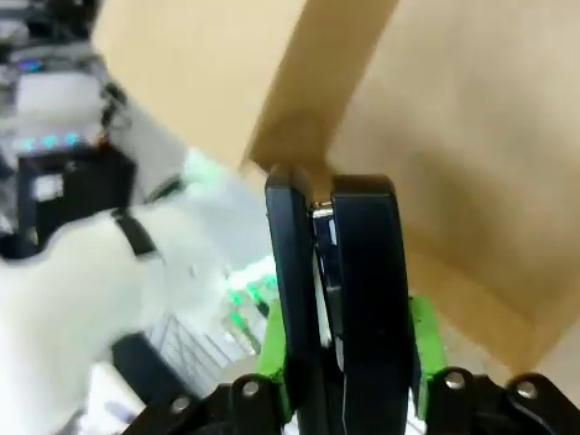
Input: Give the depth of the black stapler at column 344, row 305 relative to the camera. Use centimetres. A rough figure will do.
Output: Roughly 12 centimetres.
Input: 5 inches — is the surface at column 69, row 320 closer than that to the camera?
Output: no
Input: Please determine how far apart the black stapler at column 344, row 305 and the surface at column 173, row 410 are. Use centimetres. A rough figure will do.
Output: 5 centimetres
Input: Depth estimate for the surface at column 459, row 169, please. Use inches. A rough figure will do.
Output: About 10 inches from the camera.
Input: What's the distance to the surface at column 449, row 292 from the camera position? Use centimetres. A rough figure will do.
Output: Maybe 24 centimetres.
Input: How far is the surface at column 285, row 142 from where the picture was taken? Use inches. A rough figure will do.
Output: It's 11 inches away.
